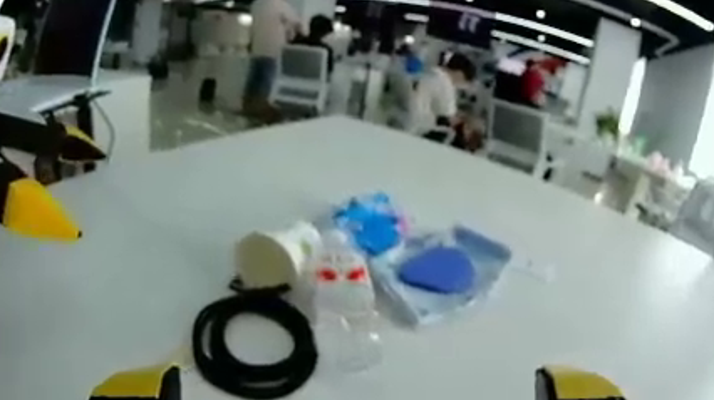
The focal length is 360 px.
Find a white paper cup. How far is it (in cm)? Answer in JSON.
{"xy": [270, 258], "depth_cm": 32.3}
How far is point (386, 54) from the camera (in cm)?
342.2
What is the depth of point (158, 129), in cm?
320.5
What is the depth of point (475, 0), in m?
4.673
